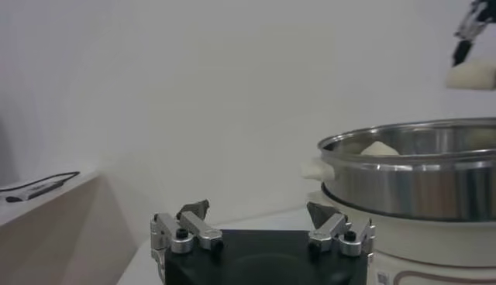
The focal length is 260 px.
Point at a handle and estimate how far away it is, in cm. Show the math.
Pixel: (318, 170)
Endpoints: (301, 169), (333, 169)
Span in the image = 333 - 301 = 32 px
Real span ≈ 5.0 cm
Distance = focal length · real span / span in the image = 260 · 5.0 / 32 = 40.6 cm
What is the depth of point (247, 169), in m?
0.679
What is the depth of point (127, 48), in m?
0.617
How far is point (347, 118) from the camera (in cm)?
67.7
